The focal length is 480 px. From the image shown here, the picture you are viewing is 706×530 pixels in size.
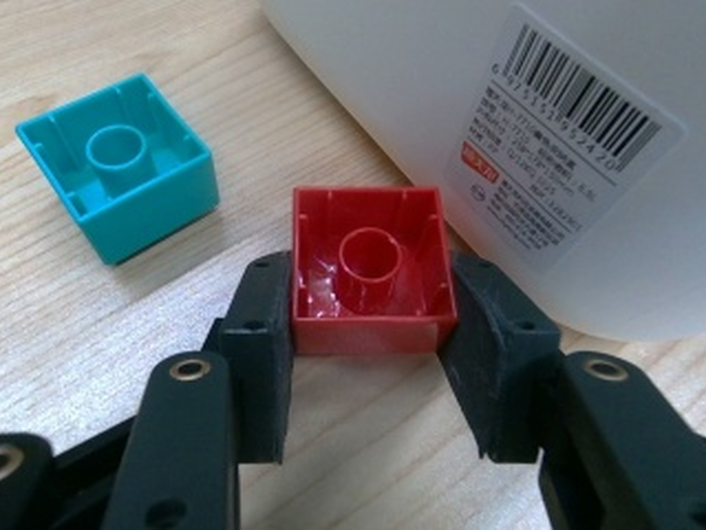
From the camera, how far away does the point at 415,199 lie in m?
0.09

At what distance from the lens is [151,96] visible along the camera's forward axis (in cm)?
10.9

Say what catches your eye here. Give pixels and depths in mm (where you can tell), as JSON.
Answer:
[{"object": "teal block", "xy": [118, 166], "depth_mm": 100}, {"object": "red block", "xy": [371, 274]}]

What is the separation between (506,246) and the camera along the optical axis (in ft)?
0.34

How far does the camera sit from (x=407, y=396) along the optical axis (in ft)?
0.35

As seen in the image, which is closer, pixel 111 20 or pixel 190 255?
pixel 190 255

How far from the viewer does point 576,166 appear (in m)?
0.08

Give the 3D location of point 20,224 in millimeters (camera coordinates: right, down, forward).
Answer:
(-83, -10, 114)

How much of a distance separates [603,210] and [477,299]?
0.02m

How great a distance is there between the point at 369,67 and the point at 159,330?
0.252 ft

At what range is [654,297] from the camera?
0.284ft

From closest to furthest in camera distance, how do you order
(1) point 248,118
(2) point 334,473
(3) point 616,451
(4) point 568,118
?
(3) point 616,451, (4) point 568,118, (2) point 334,473, (1) point 248,118

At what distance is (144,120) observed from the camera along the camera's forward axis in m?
0.12

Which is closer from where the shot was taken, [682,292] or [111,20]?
[682,292]

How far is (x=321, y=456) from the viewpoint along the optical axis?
99 millimetres

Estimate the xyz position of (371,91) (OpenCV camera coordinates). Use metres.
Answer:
(0.004, -0.041, 0.115)

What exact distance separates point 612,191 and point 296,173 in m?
0.08

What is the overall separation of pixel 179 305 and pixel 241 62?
8.4cm
